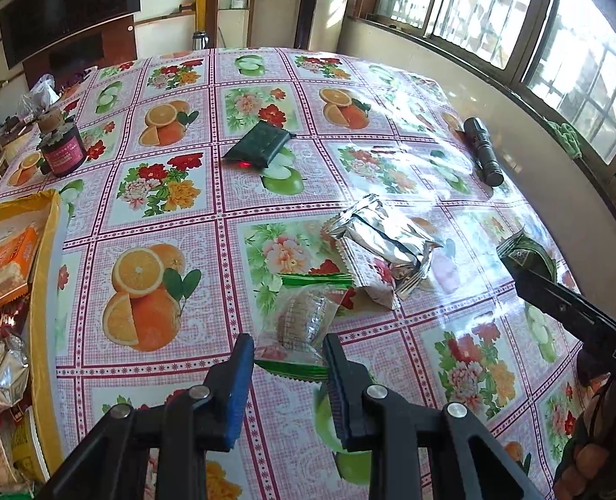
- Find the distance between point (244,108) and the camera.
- 0.320 metres
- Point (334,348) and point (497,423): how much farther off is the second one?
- 0.051 metres
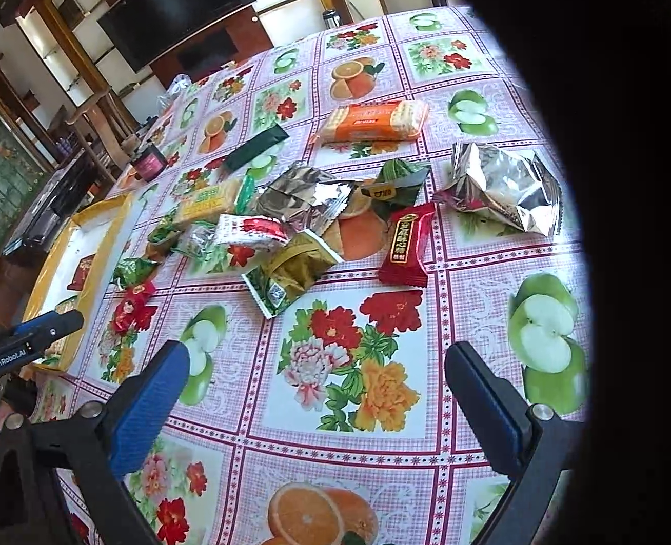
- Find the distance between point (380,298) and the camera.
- 0.206 metres
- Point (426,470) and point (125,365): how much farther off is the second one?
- 0.113 metres
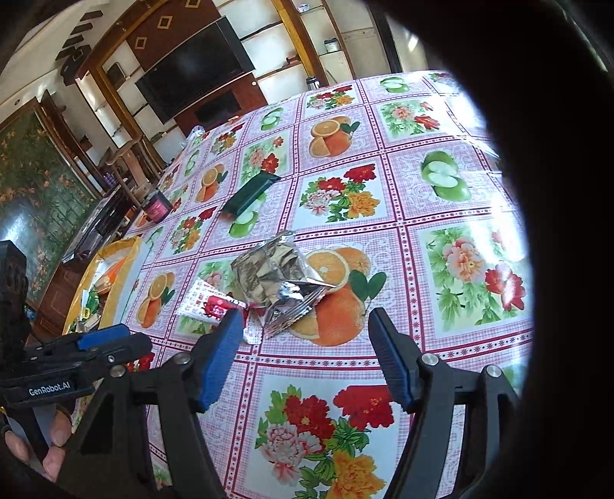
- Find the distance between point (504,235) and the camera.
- 0.149 metres
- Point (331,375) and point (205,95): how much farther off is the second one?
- 1.712 metres
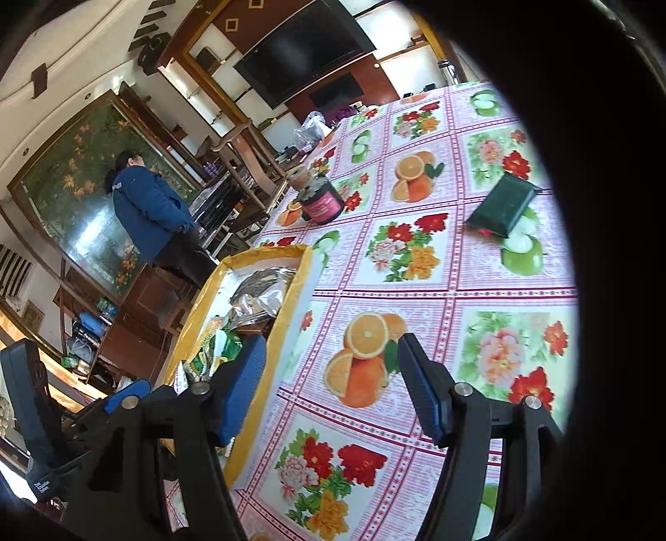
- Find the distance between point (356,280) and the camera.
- 0.279 metres
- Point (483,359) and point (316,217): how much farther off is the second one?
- 0.232 metres
